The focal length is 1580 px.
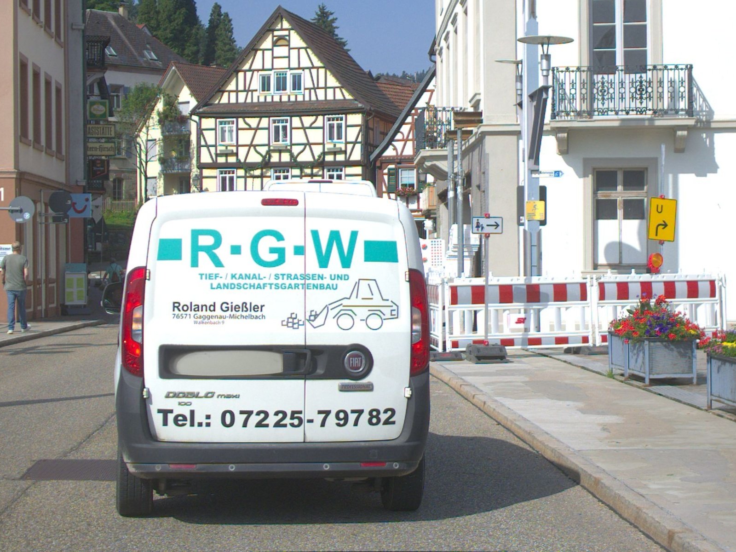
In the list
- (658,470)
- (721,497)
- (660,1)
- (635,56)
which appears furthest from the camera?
(635,56)

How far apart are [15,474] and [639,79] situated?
1885cm

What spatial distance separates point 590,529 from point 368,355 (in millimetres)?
1621

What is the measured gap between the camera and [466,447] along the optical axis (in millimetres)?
12331

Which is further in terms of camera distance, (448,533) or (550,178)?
(550,178)

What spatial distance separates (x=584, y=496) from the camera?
32.4 feet

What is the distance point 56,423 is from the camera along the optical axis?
46.0 ft

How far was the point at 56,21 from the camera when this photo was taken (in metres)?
40.8

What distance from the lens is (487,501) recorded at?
9719mm

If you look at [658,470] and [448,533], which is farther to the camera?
[658,470]

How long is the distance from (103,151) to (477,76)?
17198mm

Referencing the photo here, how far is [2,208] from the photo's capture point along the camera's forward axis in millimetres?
35168

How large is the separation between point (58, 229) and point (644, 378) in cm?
2525

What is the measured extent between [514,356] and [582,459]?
33.6 feet

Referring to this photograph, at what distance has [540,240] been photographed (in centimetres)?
2333

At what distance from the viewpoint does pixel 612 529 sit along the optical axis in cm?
875

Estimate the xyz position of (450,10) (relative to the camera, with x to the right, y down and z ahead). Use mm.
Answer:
(2192, -7030, 42058)

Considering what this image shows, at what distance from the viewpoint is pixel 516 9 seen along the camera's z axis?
1086 inches

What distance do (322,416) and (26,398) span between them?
897 centimetres

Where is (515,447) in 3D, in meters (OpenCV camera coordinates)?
(1.16, 1.34, 12.40)

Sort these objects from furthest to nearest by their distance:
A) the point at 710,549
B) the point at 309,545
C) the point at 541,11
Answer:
1. the point at 541,11
2. the point at 309,545
3. the point at 710,549

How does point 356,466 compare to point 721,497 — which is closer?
point 356,466

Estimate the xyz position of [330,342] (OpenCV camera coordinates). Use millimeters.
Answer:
(-201, 347, 8348)
